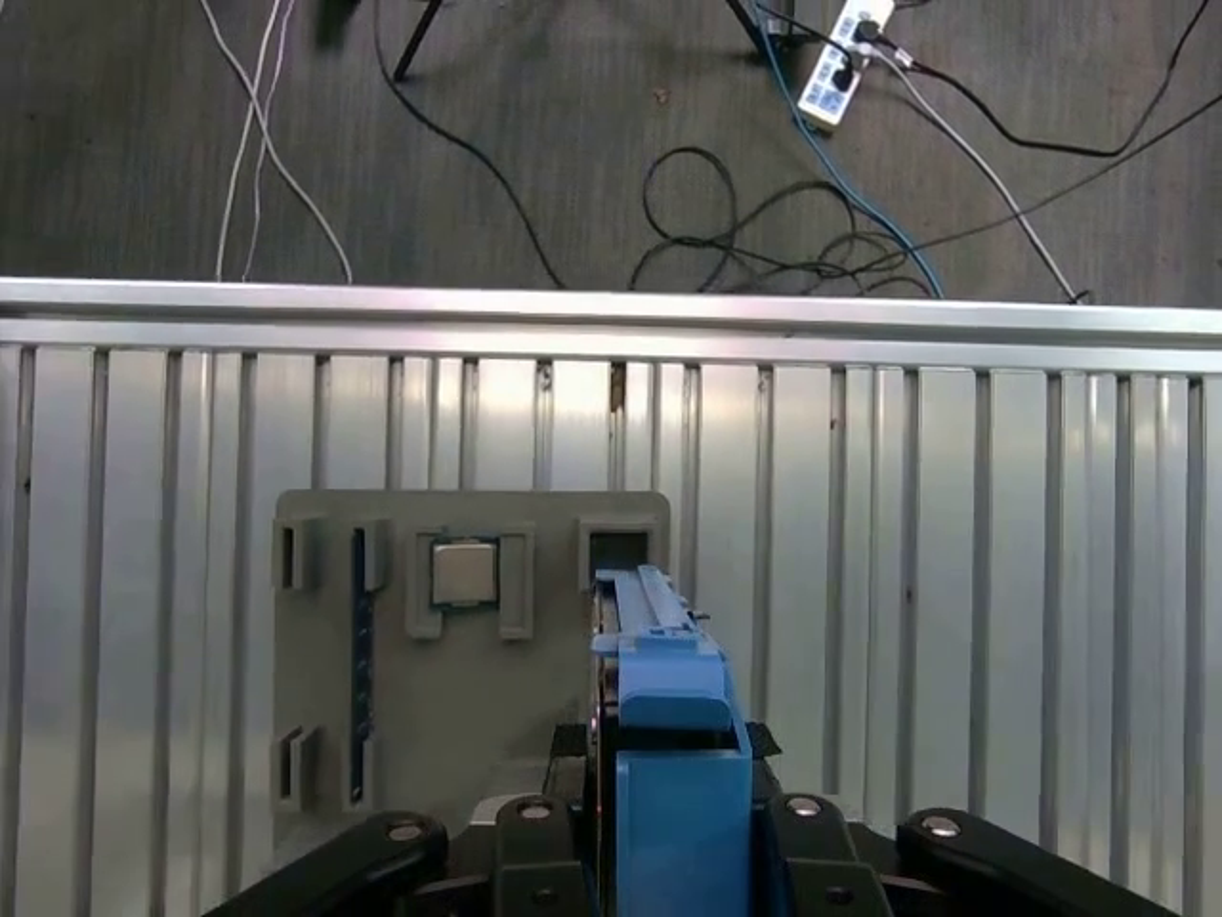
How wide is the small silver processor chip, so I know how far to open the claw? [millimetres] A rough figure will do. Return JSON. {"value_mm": 32}
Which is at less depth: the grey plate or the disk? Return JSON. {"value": "disk"}
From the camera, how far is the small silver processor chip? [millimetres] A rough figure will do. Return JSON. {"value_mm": 388}
